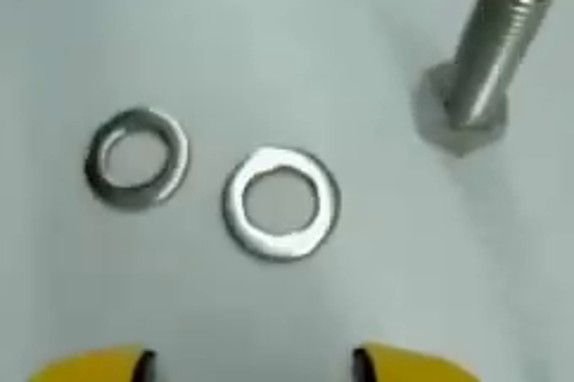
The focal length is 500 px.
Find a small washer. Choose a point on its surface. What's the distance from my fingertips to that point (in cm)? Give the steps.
Where the fingertips would meet: at (247, 361), depth ≈ 12.5 cm
Small washer: at (271, 245), depth ≈ 14.5 cm
Ahead = object depth - fingertip depth = 14.5 - 12.5 = 2.0 cm
Right of the fingertips ≈ 0.7 cm
Down from the fingertips ≈ -2.8 cm
Total distance = √(ahead² + right² + down²) = √(2.0² + 0.7² + (-2.8)²) = 3.5 cm
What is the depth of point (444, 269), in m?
0.136
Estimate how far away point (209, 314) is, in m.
0.138
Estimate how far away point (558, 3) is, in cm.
18.0
